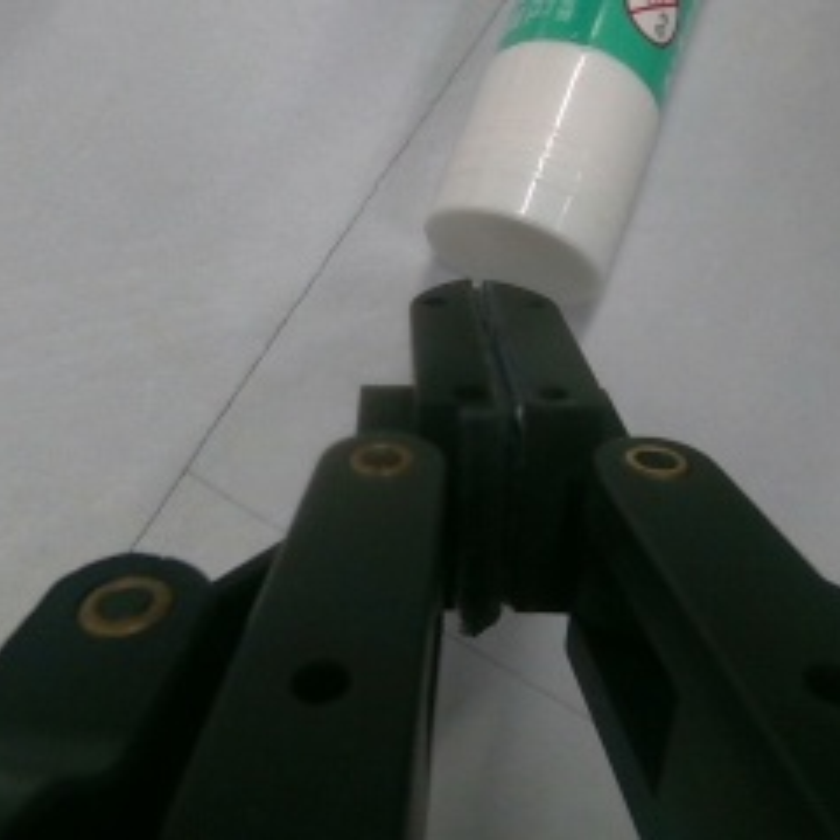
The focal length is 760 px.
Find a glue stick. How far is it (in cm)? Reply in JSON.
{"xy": [544, 173], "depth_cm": 9.9}
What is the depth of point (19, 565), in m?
0.105
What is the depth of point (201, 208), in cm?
11.5
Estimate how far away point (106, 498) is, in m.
0.107
